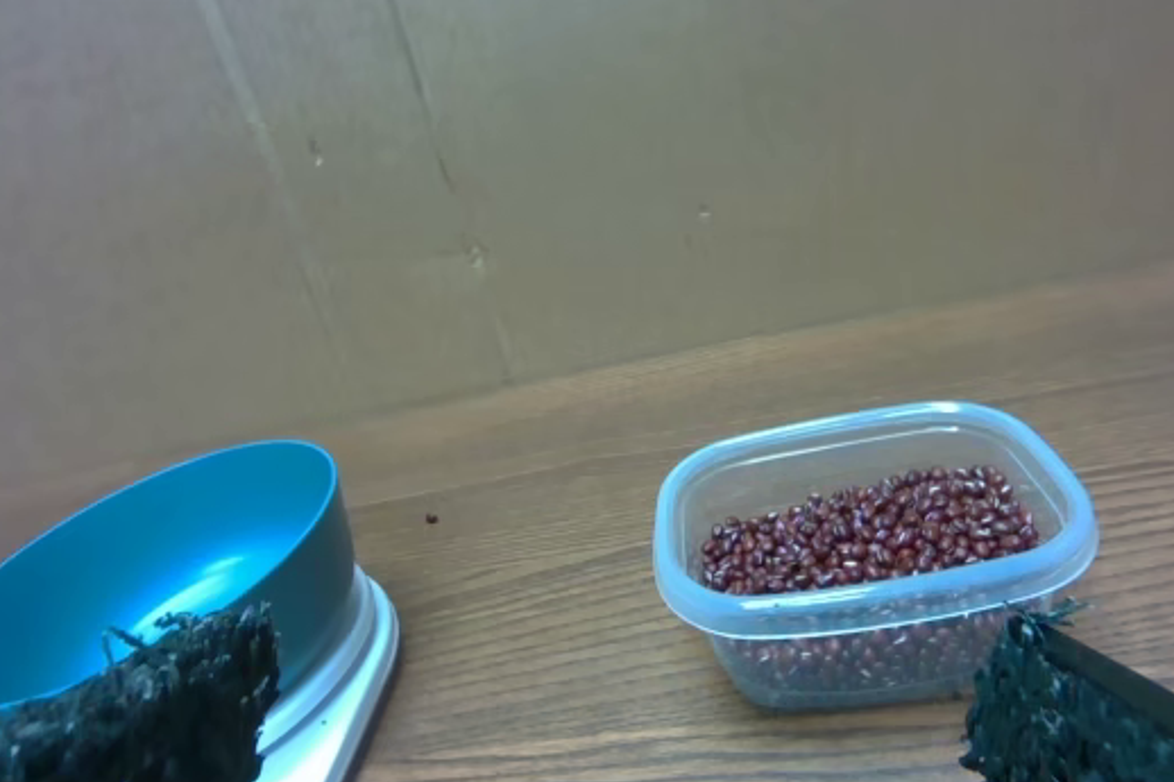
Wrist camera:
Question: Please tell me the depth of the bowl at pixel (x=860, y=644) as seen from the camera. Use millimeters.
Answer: 254

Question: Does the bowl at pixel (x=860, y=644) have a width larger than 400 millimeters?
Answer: No.

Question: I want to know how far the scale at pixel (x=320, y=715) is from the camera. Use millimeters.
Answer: 314

